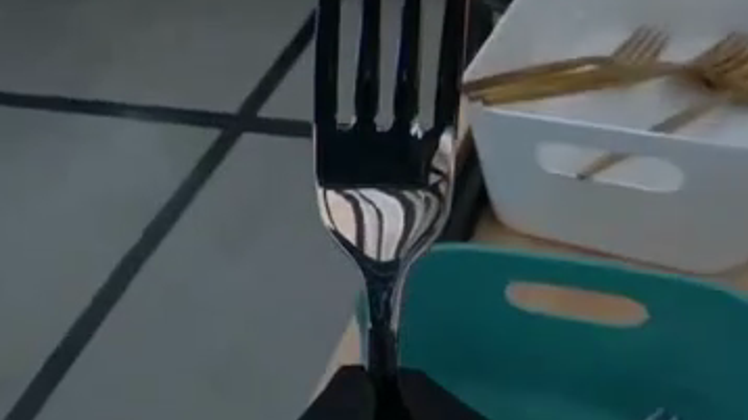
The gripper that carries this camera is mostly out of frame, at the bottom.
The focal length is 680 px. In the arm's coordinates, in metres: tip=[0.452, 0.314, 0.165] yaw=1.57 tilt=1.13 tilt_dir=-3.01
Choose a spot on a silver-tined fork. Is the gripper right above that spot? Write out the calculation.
Silver-tined fork: pixel (379, 159)
Going straight down, the gripper lands at: (393, 406)
Gap right in the image ≈ 0.005 m (measured in the arm's xy plane; from this camera angle, the point appears left of the landing spot)
Gap up in the image ≈ 0.026 m
Image right, in the arm's axes = (cos(yaw), sin(yaw)) = (cos(1.57), sin(1.57)) = (0.001, 1.000)
Image up, in the arm's axes = (-sin(yaw), cos(yaw)) = (-1.000, 0.001)
Move = gap right * image right + gap up * image up = 0.005 * (0.001, 1.000) + 0.026 * (-1.000, 0.001) = (-0.026, 0.005) m
Goal = tip + move = (0.452, 0.314) + (-0.026, 0.005) = (0.426, 0.319) m
Distance to move = sqrt((-0.026)^2 + 0.005^2) = 0.026 m
Lined up (within 0.02 m)? 0.026 >= 0.02, so no
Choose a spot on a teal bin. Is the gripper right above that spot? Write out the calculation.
Teal bin: pixel (744, 354)
Going straight down, the gripper lands at: (393, 406)
Gap right in the image ≈ 0.096 m
Gap up in the image ≈ 0.070 m
Image right, in the arm's axes = (cos(yaw), sin(yaw)) = (cos(1.57), sin(1.57)) = (0.001, 1.000)
Image up, in the arm's axes = (-sin(yaw), cos(yaw)) = (-1.000, 0.001)
Move = gap right * image right + gap up * image up = 0.096 * (0.001, 1.000) + 0.070 * (-1.000, 0.001) = (-0.070, 0.096) m
Goal = tip + move = (0.452, 0.314) + (-0.070, 0.096) = (0.382, 0.410) m
Distance to move = sqrt((-0.070)^2 + 0.096^2) = 0.119 m
Lined up (within 0.02 m)? 0.119 >= 0.02, so no
